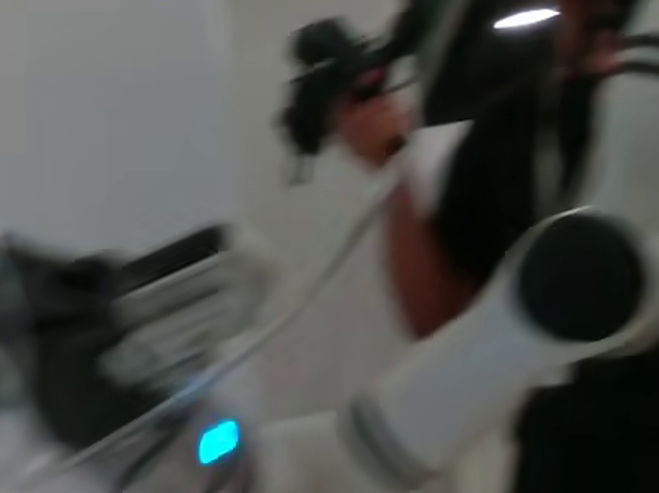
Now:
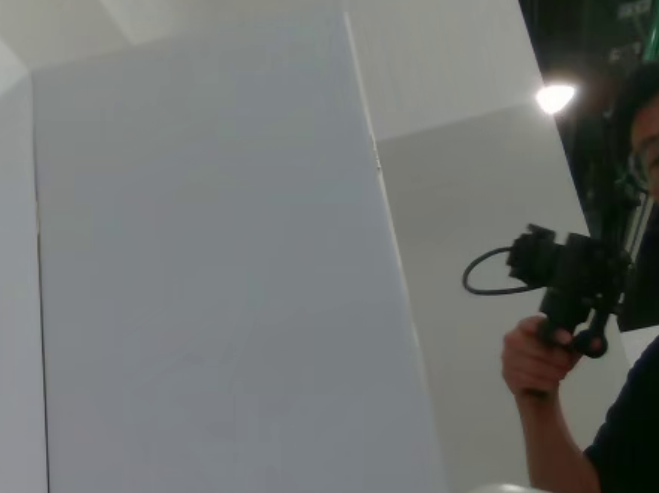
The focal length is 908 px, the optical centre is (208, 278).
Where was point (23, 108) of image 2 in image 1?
out of view
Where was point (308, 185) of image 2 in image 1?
out of view
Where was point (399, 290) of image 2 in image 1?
[215, 35]
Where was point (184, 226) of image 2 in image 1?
out of view
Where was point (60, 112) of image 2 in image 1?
out of view
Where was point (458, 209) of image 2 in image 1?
out of view
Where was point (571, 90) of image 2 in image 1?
out of view
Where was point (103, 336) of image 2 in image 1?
out of view
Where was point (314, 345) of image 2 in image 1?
[121, 90]
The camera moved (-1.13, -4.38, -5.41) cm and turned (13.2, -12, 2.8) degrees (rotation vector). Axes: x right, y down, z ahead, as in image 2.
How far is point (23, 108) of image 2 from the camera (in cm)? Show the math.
In image 1: out of view, so can't triangulate
Estimated depth ≈ 107.9 cm
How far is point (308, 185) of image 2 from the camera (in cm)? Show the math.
In image 1: out of view, so can't triangulate
Estimated depth ≈ 97.8 cm
